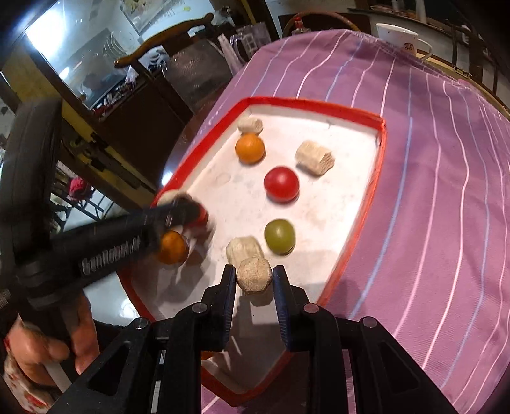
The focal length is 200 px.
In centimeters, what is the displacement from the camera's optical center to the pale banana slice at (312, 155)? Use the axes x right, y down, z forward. (5.6, -5.9, 16.8)
